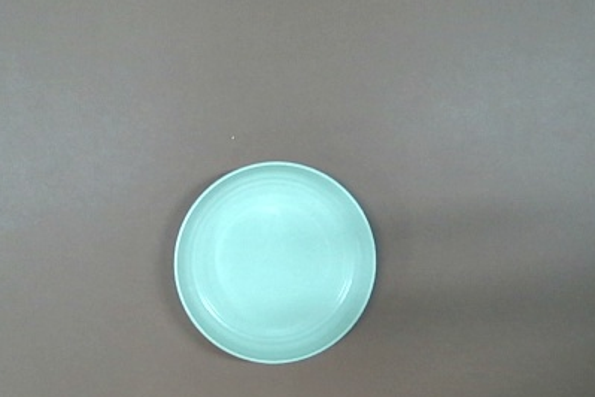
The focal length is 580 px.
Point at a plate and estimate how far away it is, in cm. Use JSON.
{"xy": [275, 251], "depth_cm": 53.5}
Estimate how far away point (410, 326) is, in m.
0.54
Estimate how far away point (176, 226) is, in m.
0.54
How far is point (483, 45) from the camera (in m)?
0.50
